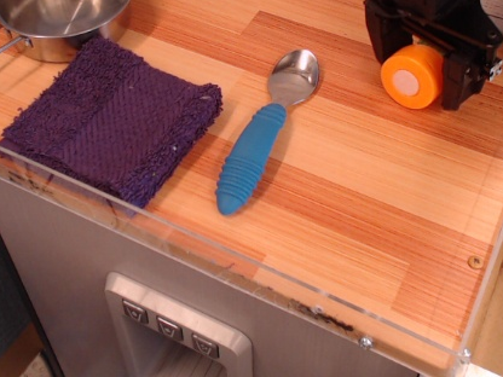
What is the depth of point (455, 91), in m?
0.433
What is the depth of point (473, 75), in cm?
42.3
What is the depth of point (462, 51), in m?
0.417
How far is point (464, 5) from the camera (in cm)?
42.1
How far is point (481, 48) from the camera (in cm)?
41.2
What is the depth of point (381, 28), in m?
0.464
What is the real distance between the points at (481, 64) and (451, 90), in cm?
2.9
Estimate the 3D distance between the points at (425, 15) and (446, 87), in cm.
4.9
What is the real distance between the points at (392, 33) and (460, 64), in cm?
7.0
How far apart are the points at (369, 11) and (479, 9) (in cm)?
7.1
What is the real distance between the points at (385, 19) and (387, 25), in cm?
1.0
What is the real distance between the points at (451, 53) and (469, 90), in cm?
4.0
